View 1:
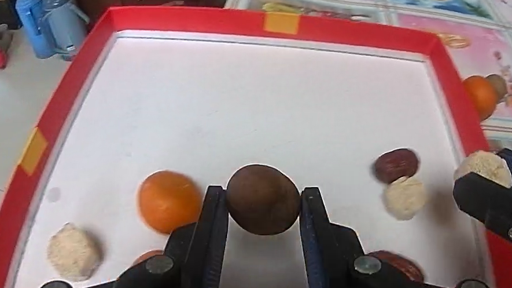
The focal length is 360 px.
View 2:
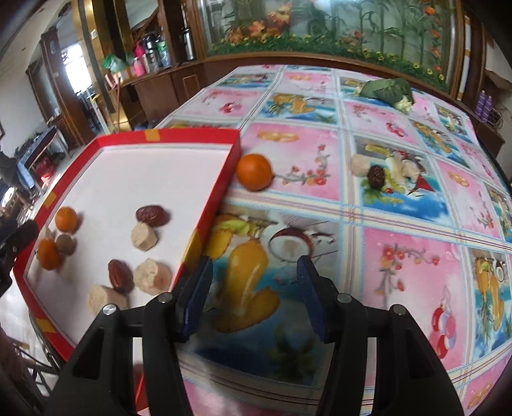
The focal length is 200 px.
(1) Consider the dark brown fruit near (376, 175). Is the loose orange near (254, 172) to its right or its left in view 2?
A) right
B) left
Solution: B) left
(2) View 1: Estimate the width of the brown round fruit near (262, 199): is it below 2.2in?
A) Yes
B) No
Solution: A) Yes
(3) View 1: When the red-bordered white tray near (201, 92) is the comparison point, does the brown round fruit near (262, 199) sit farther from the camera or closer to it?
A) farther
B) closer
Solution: B) closer
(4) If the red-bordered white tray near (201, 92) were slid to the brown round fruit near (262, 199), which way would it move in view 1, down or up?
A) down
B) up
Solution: A) down
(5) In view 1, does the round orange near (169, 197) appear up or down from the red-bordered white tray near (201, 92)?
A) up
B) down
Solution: B) down
